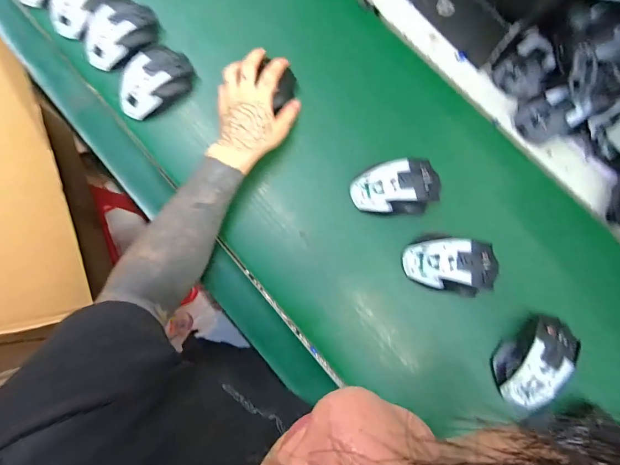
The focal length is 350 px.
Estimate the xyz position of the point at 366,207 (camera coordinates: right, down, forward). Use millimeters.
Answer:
(75, -33, 463)

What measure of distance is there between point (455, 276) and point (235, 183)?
0.296 metres

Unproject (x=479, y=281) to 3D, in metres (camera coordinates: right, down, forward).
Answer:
(0.211, 0.061, 0.432)

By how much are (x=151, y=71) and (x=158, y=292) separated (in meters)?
0.309

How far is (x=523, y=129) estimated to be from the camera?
19.11 inches

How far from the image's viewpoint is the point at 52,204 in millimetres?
496

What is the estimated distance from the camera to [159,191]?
0.476 metres

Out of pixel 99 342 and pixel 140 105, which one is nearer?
pixel 99 342

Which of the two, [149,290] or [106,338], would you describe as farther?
[149,290]

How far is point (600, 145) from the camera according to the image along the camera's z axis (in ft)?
1.527

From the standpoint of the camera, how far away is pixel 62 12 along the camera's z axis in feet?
1.667

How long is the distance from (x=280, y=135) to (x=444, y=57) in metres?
0.288

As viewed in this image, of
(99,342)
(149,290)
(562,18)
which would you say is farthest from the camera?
(562,18)

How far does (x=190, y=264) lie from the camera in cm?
40.7

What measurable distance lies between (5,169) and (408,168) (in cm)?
53.4

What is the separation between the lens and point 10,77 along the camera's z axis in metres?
0.539

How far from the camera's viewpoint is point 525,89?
1.591 feet

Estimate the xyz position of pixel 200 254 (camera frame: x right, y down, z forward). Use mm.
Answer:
(-132, 26, 416)

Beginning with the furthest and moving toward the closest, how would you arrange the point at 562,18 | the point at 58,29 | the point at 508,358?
the point at 58,29 → the point at 562,18 → the point at 508,358

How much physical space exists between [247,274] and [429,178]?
0.895 ft

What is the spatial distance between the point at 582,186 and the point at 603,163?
0.037 meters

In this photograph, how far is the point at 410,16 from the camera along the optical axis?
54.1 centimetres
